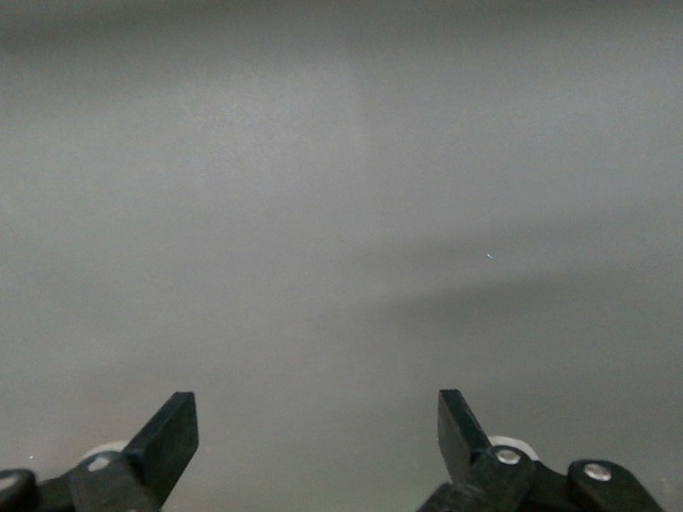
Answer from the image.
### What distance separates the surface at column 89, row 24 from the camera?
488 mm or so.

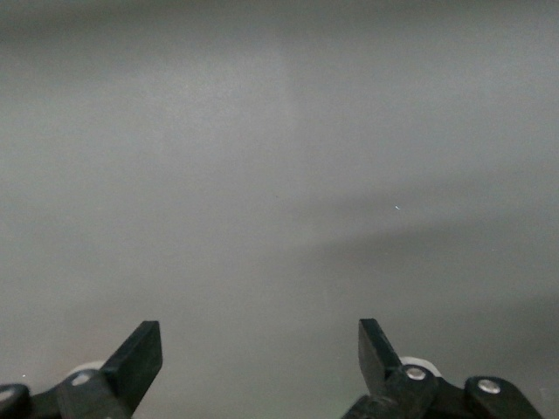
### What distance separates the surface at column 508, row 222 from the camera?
541 mm or so.

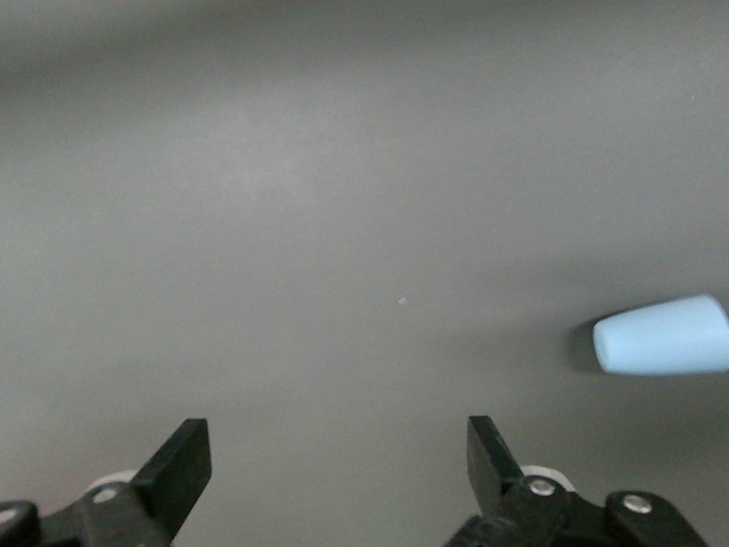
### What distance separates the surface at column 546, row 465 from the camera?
540 mm or so.

